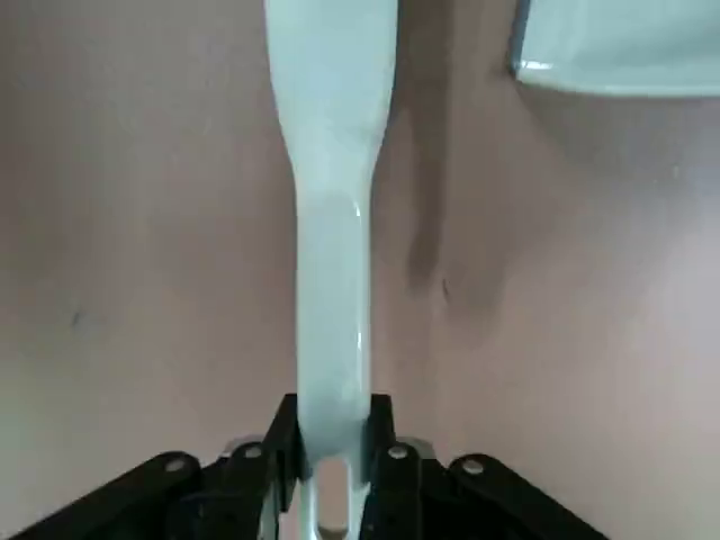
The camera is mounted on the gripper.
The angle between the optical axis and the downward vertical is 22°.
